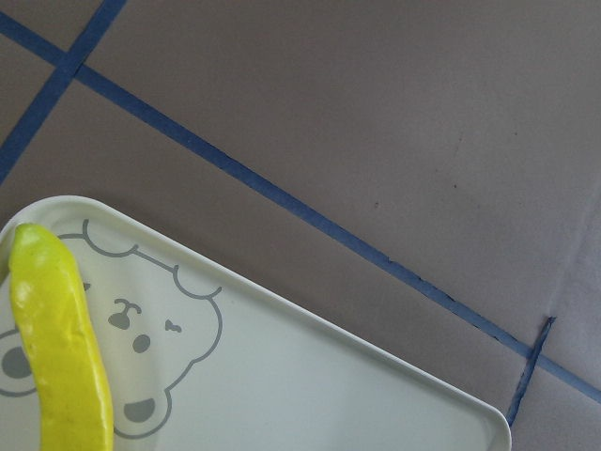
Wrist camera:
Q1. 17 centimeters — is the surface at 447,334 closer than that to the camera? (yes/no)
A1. no

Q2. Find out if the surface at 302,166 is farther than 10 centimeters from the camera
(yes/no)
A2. yes

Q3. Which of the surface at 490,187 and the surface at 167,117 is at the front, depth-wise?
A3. the surface at 167,117

